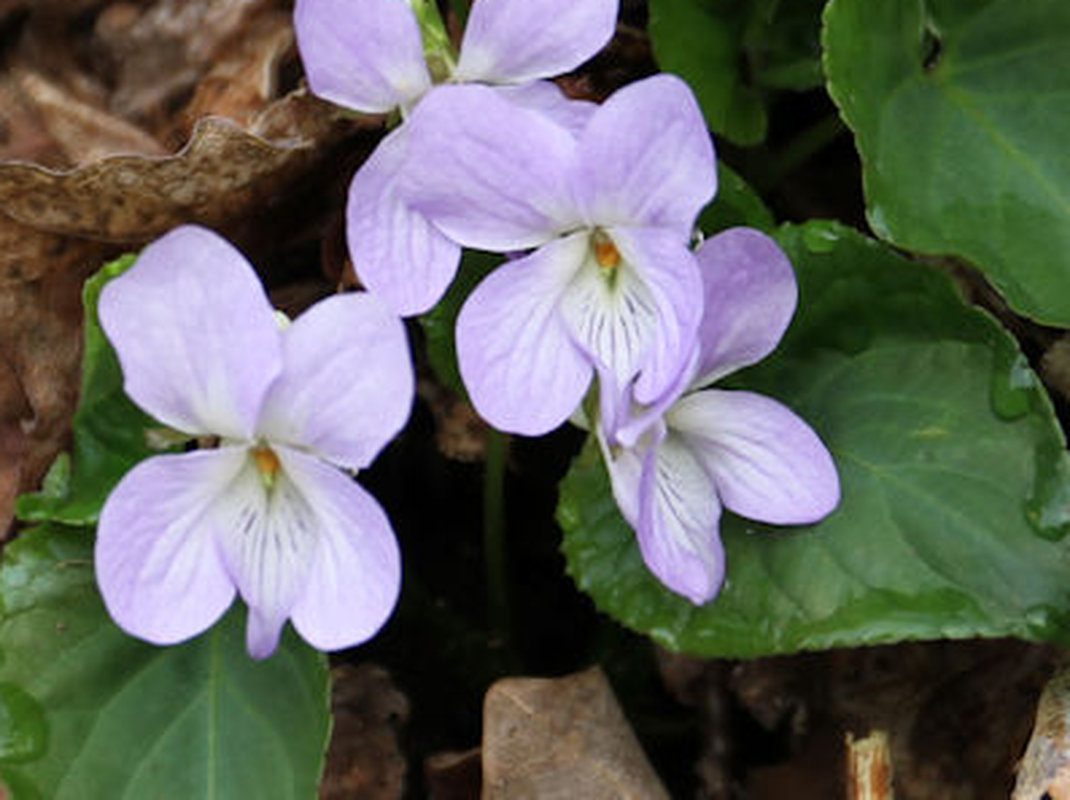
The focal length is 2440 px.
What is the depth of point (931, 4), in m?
0.127
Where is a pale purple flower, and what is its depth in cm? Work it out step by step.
Location: (252, 453)
Opposite edges: (219, 238), (268, 653)
Apparent span = √((268 - 219)² + (653 - 238)²) = 418 px
True span ≈ 1.8 cm
Depth = focal length × true span / apparent span = 2440 × 1.8 / 418 = 10.5 cm
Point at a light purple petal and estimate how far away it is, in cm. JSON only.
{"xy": [192, 335], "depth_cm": 10.6}
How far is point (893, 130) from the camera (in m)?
0.123
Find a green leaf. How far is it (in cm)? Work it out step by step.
Location: (98, 429)
Opposite edges: (79, 523), (130, 257)
Apparent span = √((130 - 79)² + (523 - 257)²) = 271 px
True span ≈ 1.3 cm
Depth = focal length × true span / apparent span = 2440 × 1.3 / 271 = 11.7 cm
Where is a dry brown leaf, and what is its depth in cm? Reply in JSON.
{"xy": [82, 224], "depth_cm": 13.0}
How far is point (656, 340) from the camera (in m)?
0.108
